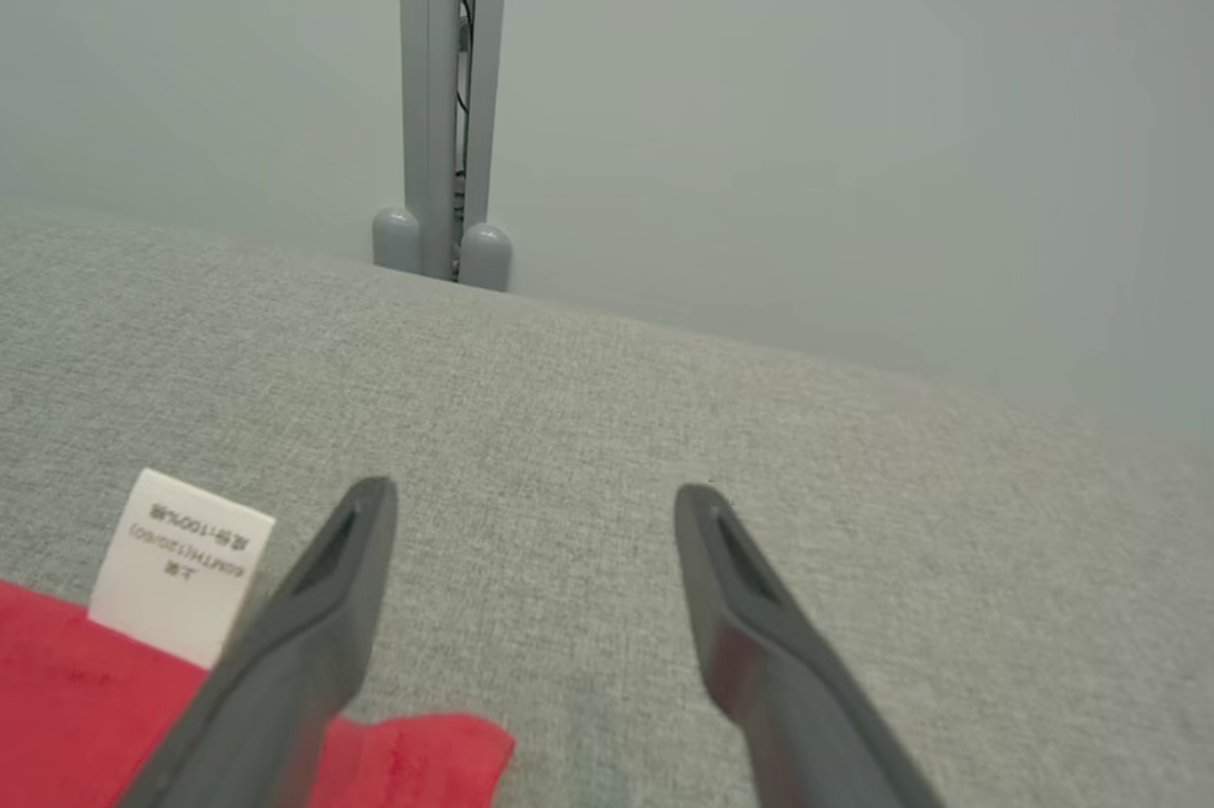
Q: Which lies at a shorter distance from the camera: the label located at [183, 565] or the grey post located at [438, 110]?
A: label
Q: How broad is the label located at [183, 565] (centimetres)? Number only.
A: 2.7
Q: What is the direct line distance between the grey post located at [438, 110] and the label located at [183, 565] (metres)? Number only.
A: 0.456
